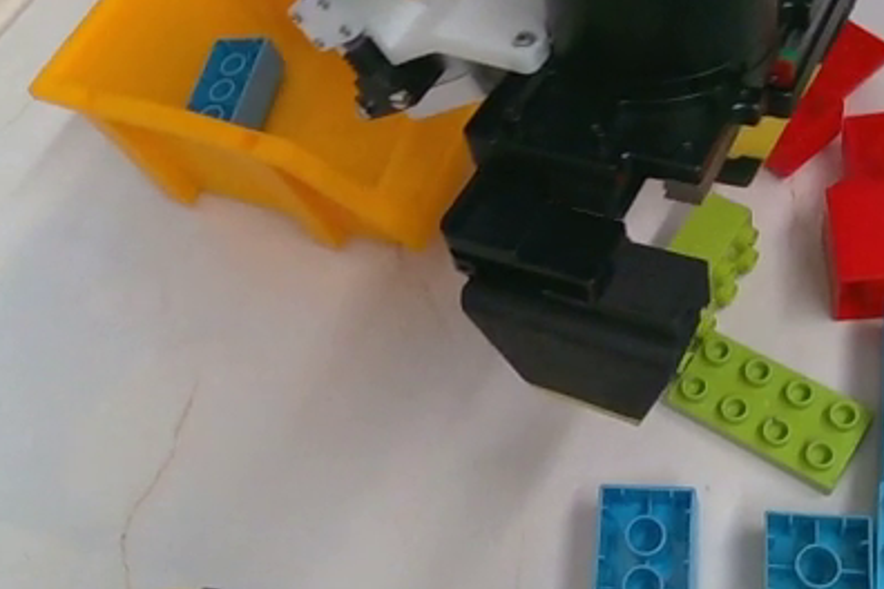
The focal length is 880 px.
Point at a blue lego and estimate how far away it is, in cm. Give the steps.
Pixel: (818, 554)
Edges: (766, 568), (869, 568)
Size in pixels = 869 - 766 = 103 px
Physical size ~ 3.1 cm
Distance from the camera = focal length * physical size / size in pixels = 880 * 3.1 / 103 = 26.5 cm
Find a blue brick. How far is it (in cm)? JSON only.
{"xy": [646, 572], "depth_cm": 28.1}
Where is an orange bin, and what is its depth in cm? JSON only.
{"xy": [293, 159], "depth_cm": 32.4}
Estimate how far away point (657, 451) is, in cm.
31.6
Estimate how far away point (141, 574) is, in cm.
34.4
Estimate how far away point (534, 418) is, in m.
0.334
